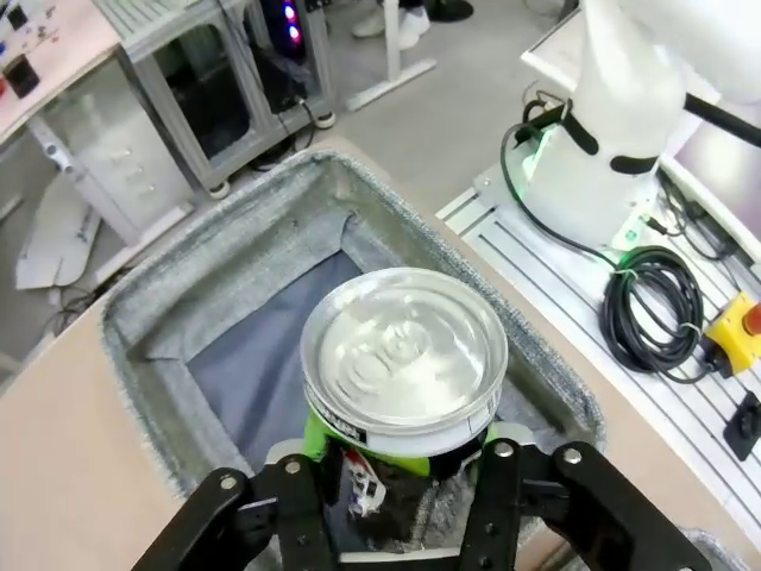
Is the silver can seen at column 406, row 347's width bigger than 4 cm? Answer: yep
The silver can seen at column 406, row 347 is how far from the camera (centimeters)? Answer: 11
